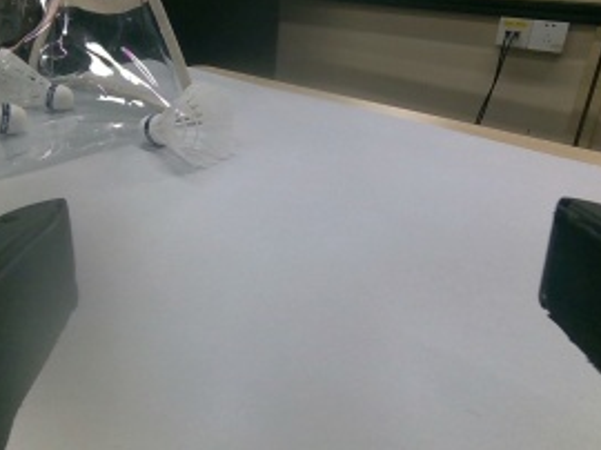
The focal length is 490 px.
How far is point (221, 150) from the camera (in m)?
0.391
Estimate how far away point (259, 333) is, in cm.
20.9
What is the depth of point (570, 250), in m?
0.075
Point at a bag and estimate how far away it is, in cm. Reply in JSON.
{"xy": [10, 67], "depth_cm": 37.1}
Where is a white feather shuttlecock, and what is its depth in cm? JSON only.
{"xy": [190, 130], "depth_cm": 37.6}
